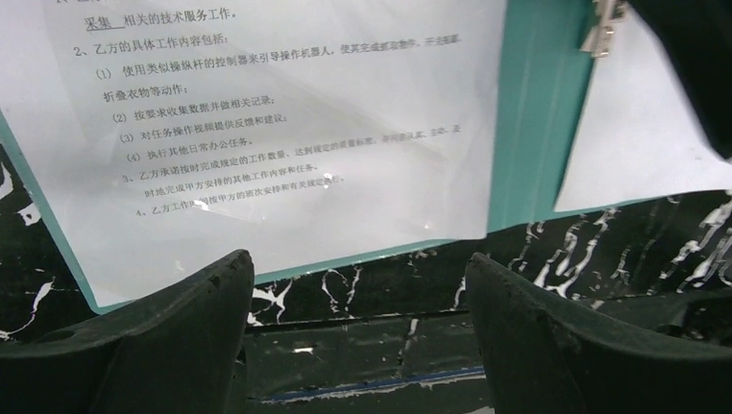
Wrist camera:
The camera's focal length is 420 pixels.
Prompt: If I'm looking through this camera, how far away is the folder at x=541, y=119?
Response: around 226 mm

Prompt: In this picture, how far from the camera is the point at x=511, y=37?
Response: around 197 mm

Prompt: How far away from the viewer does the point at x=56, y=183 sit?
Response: around 171 mm

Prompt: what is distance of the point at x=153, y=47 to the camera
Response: around 157 mm

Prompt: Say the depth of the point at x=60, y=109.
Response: around 158 mm

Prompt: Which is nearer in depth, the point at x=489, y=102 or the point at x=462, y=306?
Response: the point at x=489, y=102

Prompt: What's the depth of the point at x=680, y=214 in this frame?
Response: around 312 mm

